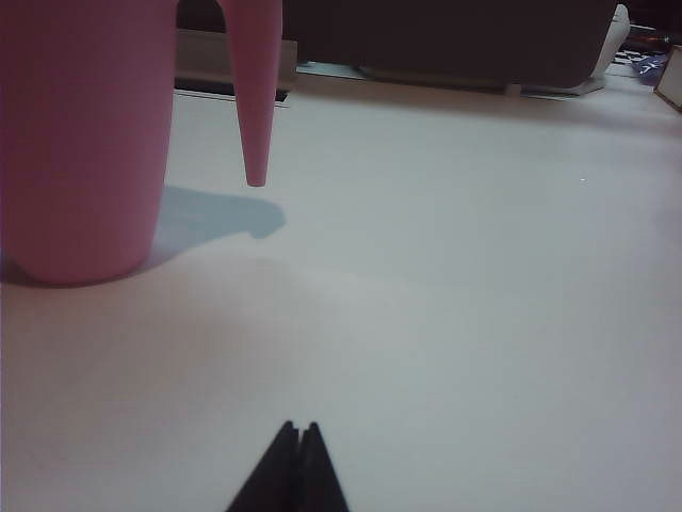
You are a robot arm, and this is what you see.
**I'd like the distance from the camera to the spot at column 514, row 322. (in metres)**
0.322

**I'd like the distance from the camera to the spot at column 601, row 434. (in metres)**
0.256

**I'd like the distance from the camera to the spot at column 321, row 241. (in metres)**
0.382

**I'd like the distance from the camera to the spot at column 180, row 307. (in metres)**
0.308

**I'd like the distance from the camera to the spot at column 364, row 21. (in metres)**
0.691

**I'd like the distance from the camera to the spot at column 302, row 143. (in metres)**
0.533

